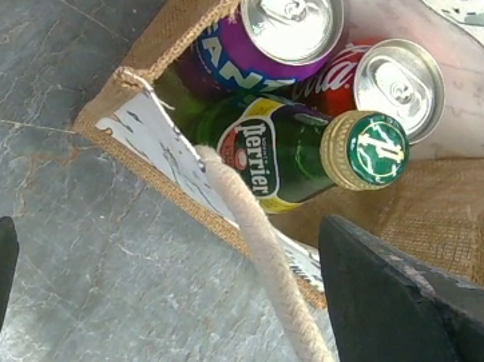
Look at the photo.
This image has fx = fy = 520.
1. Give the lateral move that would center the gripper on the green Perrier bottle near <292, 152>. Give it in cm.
5.2 to the right
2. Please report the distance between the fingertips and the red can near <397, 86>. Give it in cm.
17.0
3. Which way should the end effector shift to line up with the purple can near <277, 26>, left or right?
right
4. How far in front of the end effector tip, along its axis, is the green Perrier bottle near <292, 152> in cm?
5.7
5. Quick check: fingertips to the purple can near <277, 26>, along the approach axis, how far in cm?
12.5
